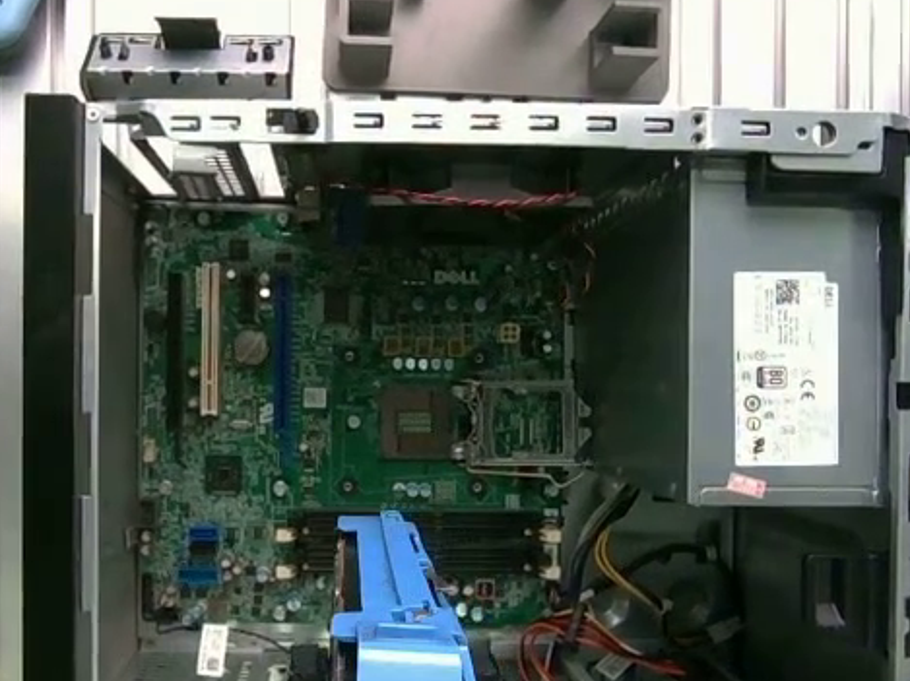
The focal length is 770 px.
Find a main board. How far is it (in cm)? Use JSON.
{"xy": [373, 359], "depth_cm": 44.4}
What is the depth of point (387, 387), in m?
0.442
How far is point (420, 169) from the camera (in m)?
0.304
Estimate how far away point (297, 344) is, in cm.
44.3
